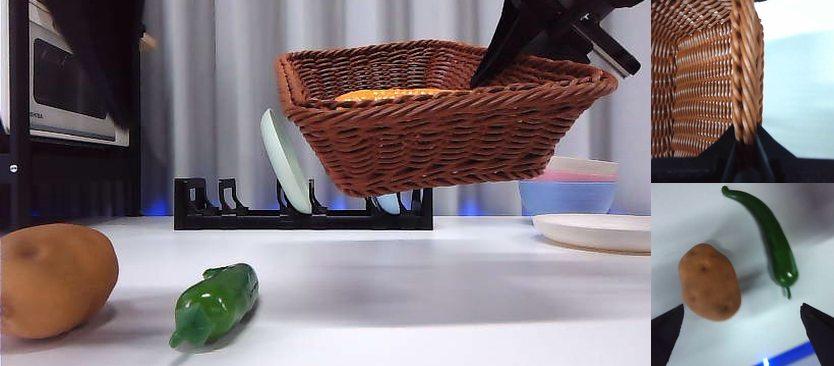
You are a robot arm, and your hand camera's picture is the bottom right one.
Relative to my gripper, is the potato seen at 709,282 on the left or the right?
left
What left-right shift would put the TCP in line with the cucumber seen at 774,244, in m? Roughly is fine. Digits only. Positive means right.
0.04
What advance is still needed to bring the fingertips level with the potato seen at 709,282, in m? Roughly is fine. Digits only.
0.04
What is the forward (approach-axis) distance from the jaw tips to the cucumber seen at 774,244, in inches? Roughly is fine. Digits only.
4
